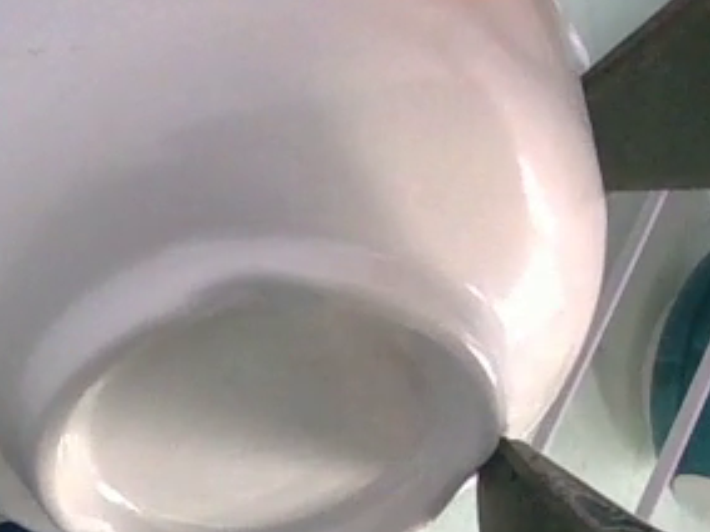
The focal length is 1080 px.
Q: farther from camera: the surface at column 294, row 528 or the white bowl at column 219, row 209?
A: surface at column 294, row 528
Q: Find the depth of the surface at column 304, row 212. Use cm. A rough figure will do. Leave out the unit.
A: 12
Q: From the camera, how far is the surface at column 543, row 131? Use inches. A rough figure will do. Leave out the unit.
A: 5
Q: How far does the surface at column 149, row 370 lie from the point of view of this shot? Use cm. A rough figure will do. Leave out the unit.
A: 12
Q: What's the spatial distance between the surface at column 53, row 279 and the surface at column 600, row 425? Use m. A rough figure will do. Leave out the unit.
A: 0.28
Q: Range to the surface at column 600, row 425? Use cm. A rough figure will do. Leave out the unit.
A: 36
